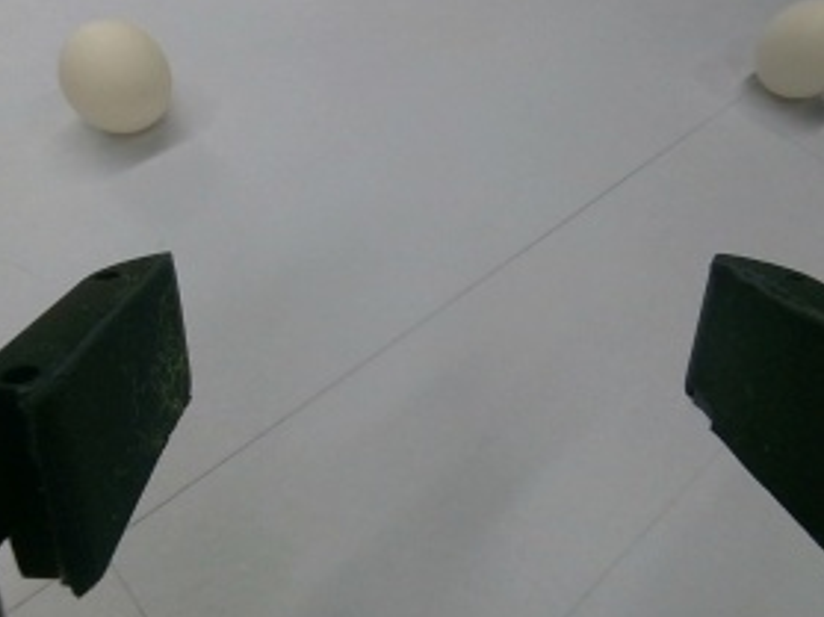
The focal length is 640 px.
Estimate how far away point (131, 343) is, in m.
0.084
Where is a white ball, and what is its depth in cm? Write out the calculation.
Location: (113, 63)
Edge pixels: (60, 76), (169, 76)
Size in the image = 169 - 60 = 109 px
Actual size ≈ 3.8 cm
Depth = focal length × actual size / size in the image = 640 × 3.8 / 109 = 22.3 cm
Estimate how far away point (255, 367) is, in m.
0.197
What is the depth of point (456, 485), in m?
0.180
